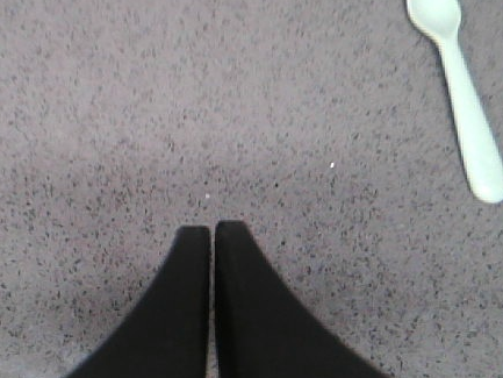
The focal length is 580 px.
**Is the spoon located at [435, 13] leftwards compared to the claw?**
no

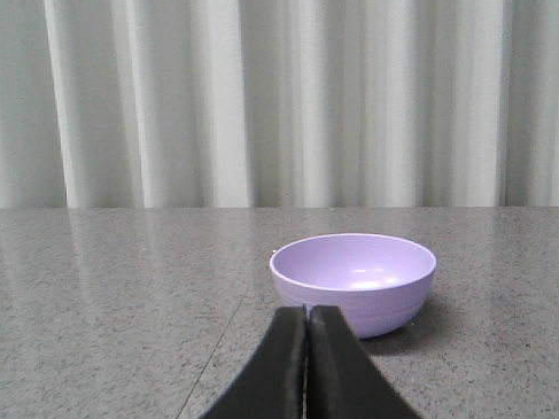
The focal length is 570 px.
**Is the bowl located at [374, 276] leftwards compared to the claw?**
no

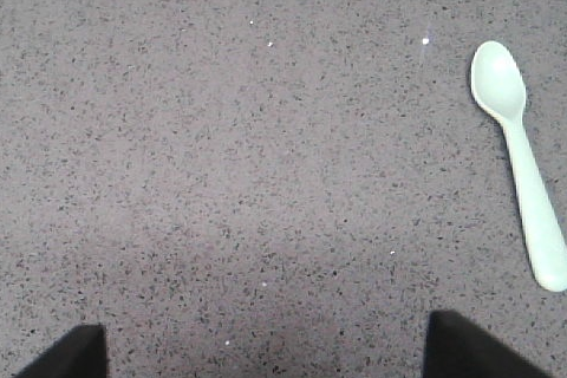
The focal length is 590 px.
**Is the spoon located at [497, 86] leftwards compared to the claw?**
no

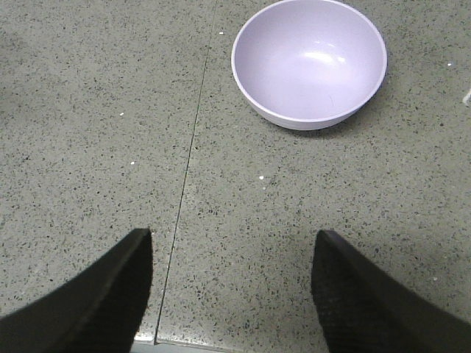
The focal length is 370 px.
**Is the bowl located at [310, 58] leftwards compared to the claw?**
no

